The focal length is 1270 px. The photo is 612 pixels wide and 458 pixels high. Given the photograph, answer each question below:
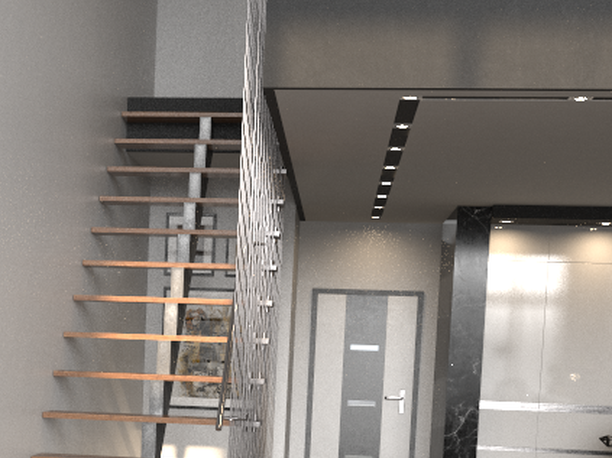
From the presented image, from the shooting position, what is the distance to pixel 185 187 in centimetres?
1047

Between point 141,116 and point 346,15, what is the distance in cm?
341

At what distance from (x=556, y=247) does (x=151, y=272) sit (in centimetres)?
322

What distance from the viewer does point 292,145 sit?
7430mm

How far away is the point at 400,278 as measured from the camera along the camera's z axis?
37.9ft

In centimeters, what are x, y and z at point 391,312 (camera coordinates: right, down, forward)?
(75, 75, 1151)

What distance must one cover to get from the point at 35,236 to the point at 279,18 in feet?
5.55

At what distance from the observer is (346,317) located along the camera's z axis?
453 inches

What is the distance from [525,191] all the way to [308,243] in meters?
2.80

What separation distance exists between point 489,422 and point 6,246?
18.0 feet

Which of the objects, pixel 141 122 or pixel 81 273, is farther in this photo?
pixel 141 122

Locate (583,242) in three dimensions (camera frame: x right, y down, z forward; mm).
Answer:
(2160, 137, 10482)

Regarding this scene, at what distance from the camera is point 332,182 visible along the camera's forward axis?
9.01 m

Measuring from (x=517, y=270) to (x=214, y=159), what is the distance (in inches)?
104

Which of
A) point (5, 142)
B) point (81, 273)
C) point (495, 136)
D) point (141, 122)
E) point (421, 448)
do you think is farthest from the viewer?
point (421, 448)

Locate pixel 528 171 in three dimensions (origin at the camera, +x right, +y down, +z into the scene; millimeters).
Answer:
(1358, -328, 8289)

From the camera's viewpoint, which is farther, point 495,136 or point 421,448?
point 421,448

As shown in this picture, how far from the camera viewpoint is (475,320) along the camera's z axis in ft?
33.2

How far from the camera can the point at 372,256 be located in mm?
11585

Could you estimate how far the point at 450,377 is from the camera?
1007 centimetres

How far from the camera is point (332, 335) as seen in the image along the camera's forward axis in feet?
37.7

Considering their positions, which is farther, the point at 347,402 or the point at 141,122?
the point at 347,402

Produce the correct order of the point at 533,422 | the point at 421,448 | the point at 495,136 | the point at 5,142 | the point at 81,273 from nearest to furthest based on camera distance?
the point at 5,142, the point at 495,136, the point at 81,273, the point at 533,422, the point at 421,448
